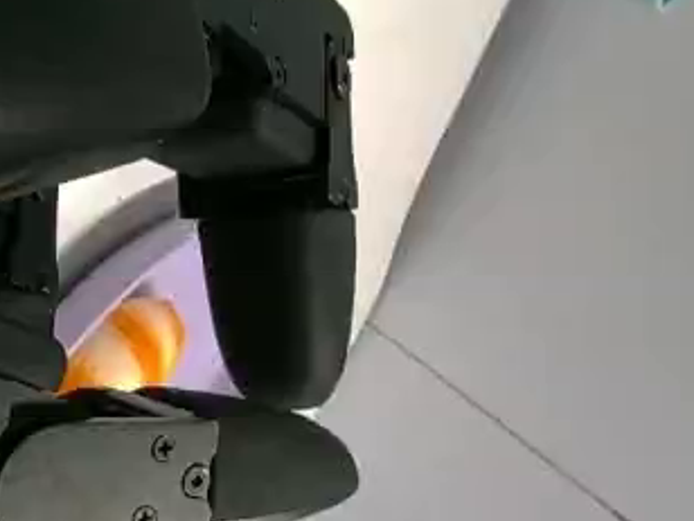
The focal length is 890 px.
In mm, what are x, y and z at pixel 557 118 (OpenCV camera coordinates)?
(115, -78, 525)

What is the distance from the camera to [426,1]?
42.2cm

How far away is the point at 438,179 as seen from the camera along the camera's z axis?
0.588 metres

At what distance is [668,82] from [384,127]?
0.476ft

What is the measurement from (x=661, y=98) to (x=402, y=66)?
14.3 cm

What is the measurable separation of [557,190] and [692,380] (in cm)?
13.6

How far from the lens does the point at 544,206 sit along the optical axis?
0.551 meters

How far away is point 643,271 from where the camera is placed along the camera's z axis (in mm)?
536

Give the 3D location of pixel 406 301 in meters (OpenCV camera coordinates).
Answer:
(0.040, 0.030, 0.637)

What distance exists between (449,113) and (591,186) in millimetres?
92

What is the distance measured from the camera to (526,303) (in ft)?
1.915

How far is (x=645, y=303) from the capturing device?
1.779ft

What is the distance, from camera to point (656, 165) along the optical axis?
0.507m

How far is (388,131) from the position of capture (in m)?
0.482

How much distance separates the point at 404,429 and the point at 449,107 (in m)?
0.256

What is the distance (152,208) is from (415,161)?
10.41 inches

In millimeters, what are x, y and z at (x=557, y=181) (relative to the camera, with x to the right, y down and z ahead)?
(119, -44, 540)

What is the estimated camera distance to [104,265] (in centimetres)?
29.0
